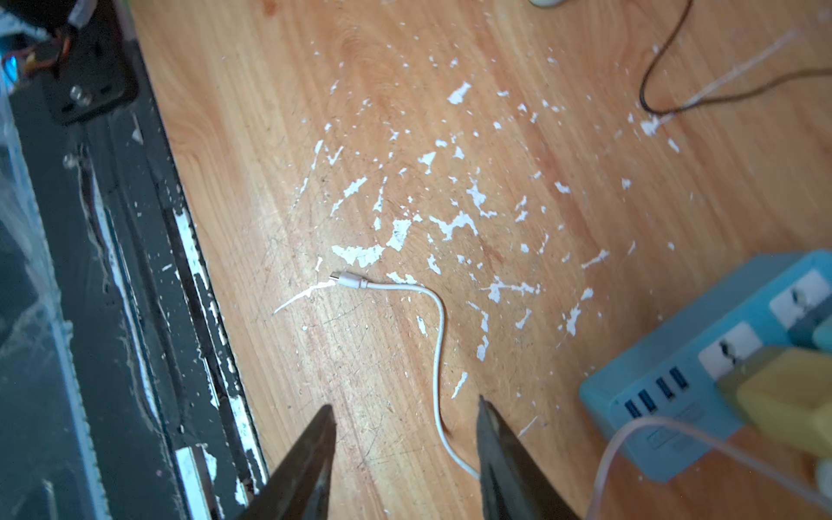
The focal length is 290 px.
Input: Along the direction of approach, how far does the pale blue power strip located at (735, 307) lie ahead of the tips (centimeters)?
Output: 7.6 cm
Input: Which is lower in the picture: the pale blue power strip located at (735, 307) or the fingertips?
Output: The fingertips
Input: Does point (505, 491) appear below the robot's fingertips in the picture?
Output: Yes
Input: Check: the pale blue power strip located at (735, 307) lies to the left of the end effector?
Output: No
